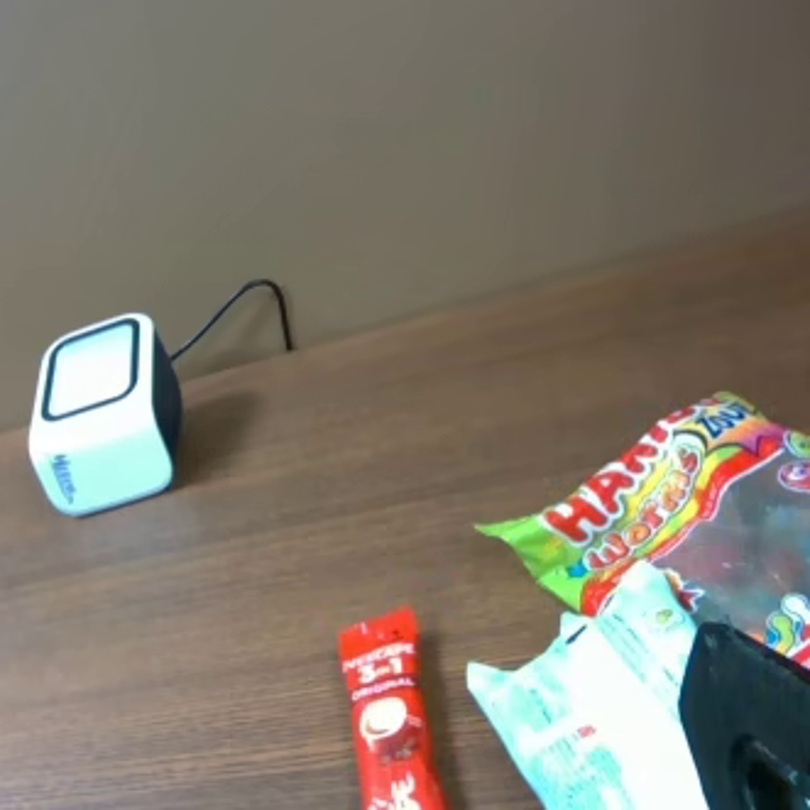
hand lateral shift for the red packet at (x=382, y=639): Right by 3.3 cm.
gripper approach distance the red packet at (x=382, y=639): 17.9 cm.
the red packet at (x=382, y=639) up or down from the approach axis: Down.
